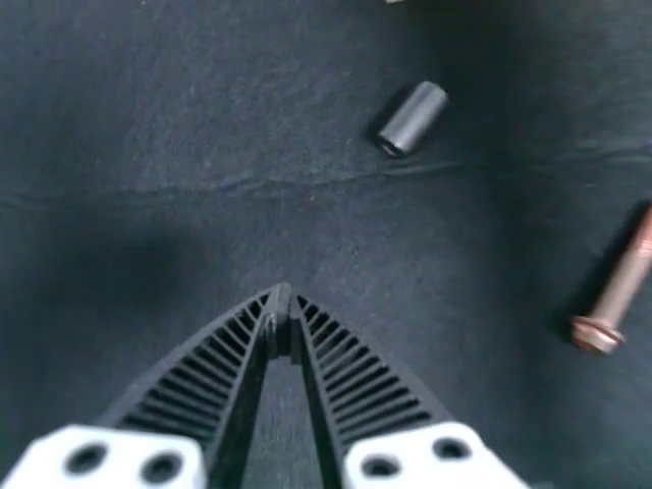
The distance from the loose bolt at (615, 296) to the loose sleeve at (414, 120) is 12 cm.
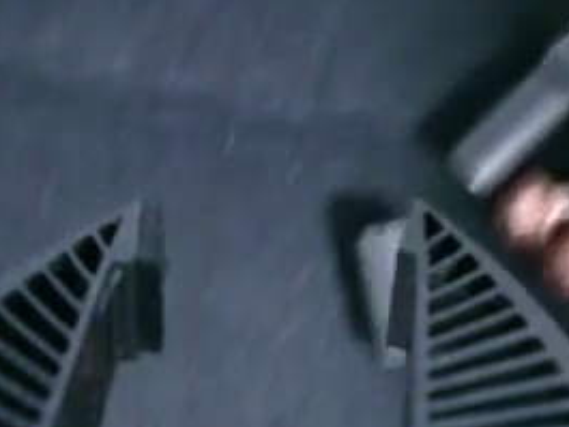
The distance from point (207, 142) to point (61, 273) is 14 cm.
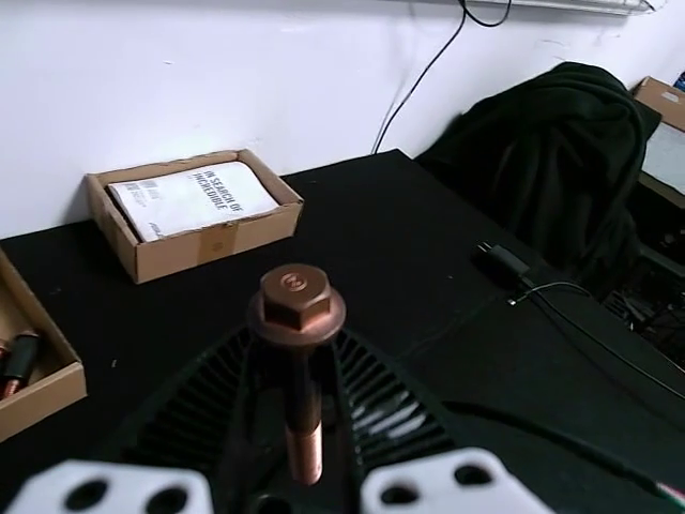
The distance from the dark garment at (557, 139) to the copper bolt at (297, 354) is 68 cm.
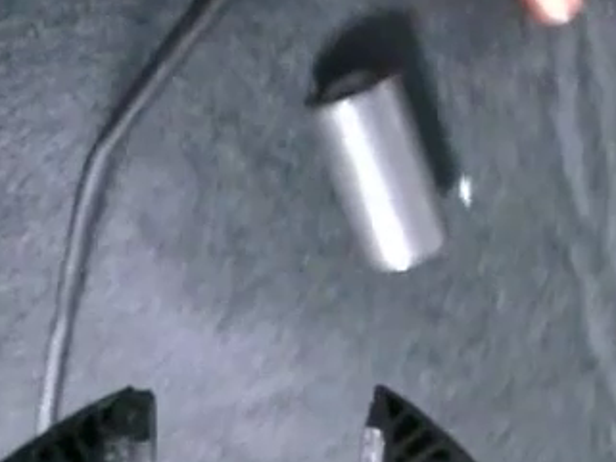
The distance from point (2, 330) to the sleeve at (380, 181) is 9 cm.
